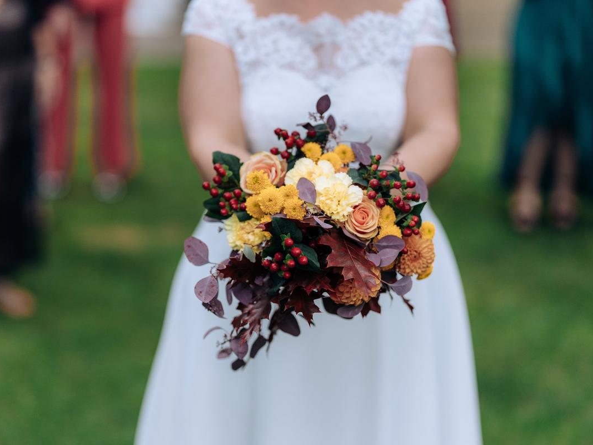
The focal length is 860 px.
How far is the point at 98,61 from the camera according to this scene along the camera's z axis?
695cm

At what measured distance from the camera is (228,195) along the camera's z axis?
211 cm

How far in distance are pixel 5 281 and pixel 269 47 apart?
339cm

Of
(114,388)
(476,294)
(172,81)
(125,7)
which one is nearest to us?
(114,388)

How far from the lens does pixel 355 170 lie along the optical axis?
2.16 m

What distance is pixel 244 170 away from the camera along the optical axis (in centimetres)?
213

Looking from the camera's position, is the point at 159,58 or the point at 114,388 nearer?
the point at 114,388

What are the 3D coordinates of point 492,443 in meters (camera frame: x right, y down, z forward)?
(0.88, 1.00, 3.88)

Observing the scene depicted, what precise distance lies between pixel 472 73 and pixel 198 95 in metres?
8.78

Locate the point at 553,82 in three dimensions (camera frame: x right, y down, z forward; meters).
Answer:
(1.69, -0.92, 5.65)

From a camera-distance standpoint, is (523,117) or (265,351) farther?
(523,117)

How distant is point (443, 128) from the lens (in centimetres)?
246

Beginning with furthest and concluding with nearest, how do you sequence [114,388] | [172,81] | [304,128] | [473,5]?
[473,5] → [172,81] → [114,388] → [304,128]

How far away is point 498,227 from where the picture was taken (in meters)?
6.33

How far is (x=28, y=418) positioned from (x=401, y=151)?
2.58 meters

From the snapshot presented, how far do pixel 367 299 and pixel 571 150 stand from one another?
178 inches

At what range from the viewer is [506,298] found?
17.3 feet

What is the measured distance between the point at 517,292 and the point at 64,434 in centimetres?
285

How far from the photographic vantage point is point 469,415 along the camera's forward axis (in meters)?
2.64

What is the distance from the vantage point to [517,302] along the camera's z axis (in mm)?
5217

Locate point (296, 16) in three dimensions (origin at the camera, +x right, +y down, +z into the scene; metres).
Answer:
(0.00, -0.60, 2.49)

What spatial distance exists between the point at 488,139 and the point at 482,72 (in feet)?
8.34

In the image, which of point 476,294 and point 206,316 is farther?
point 476,294
